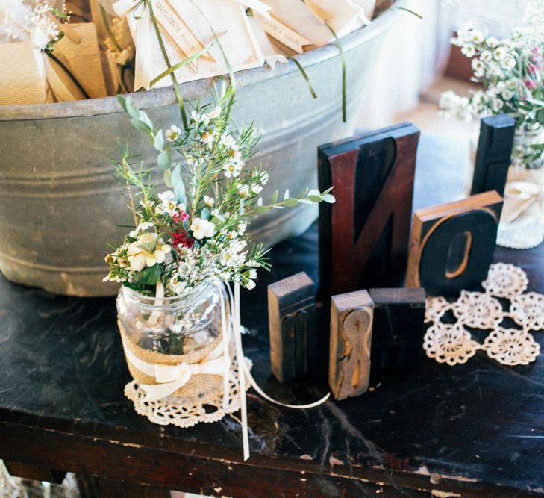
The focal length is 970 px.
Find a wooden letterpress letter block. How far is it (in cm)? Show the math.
Pixel: (366, 208)
Endpoints: (351, 290), (380, 131)
Span in pixels = √((380 - 351)² + (290 - 131)²) = 162 px
Physical span ≈ 14.6 cm
Depth = focal length · physical span / span in pixels = 970 · 14.6 / 162 = 87.4 cm
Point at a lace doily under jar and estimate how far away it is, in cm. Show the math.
Pixel: (184, 408)
Endpoints: (135, 409), (248, 387)
Span in pixels = √((248 - 135)² + (409 - 387)²) = 115 px
Physical span ≈ 9.7 cm
Depth = focal length · physical span / span in pixels = 970 · 9.7 / 115 = 81.8 cm
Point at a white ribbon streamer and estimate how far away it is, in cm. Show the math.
Pixel: (249, 376)
Endpoints: (225, 284), (248, 457)
Span in pixels = √((248 - 225)² + (457 - 284)²) = 175 px
Physical span ≈ 14.4 cm
Depth = focal length · physical span / span in pixels = 970 · 14.4 / 175 = 79.8 cm
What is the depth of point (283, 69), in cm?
80.1
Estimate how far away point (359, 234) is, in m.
0.883
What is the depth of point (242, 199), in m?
0.750
